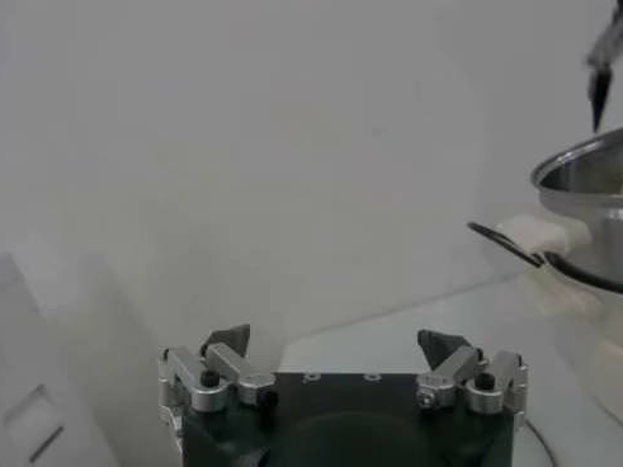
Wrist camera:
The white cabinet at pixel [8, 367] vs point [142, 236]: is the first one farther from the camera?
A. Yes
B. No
B.
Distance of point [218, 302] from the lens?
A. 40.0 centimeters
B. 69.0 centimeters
B.
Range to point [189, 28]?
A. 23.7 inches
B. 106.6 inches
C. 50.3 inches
A.
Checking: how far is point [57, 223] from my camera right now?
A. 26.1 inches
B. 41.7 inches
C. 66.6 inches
A.
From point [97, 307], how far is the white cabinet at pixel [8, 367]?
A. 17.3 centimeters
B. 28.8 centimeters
A.
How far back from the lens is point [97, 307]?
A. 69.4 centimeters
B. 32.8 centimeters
A.
